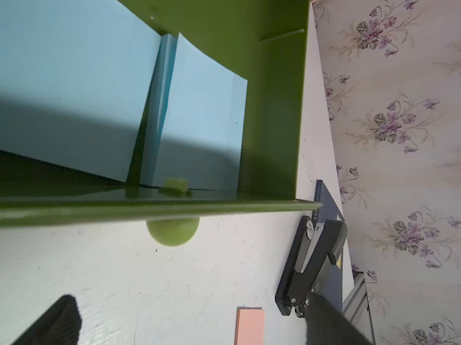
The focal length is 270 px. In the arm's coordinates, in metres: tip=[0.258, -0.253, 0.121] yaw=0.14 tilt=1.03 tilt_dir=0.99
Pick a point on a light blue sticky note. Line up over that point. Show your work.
Light blue sticky note: at (40, 84)
Where the gripper would land: (64, 271)
Error right in the picture ≈ -0.045 m
Error up in the picture ≈ 0.079 m
Picture right, in the arm's axes = (cos(yaw), sin(yaw)) = (cos(0.14), sin(0.14)) = (0.990, 0.140)
Picture up, in the arm's axes = (-sin(yaw), cos(yaw)) = (-0.140, 0.990)
Move = error right · picture right + error up · picture up = -0.045 · (0.990, 0.140) + 0.079 · (-0.140, 0.990) = (-0.056, 0.072) m
New position = tip + move = (0.258, -0.253) + (-0.056, 0.072) = (0.202, -0.181) m
Distance to move = √((-0.056)² + 0.072²) = 0.091 m
Lined up before moving (within 0.02 m)? 0.091 ≥ 0.02, so no
